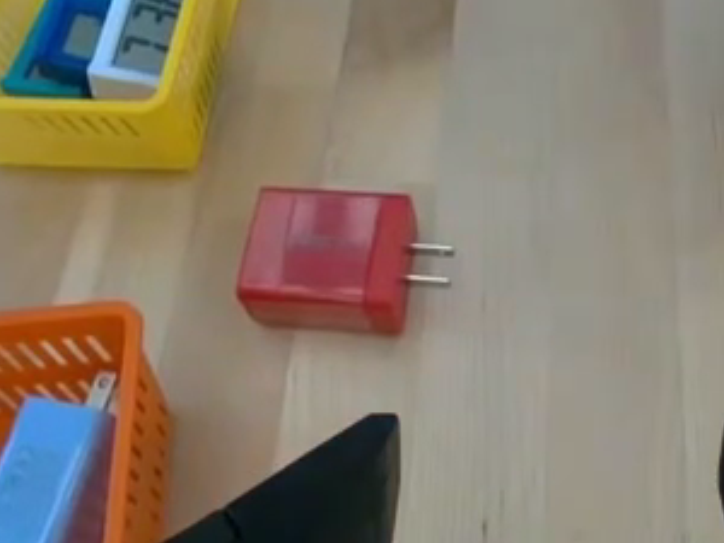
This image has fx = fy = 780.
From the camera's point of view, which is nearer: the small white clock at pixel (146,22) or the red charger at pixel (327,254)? The red charger.
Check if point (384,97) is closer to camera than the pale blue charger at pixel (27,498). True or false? False.
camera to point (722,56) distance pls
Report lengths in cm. 32.2 centimetres.
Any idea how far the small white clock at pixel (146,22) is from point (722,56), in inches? 9.4 inches.
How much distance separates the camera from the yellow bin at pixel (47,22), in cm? 34.5 centimetres.
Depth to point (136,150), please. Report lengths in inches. 12.5 inches.
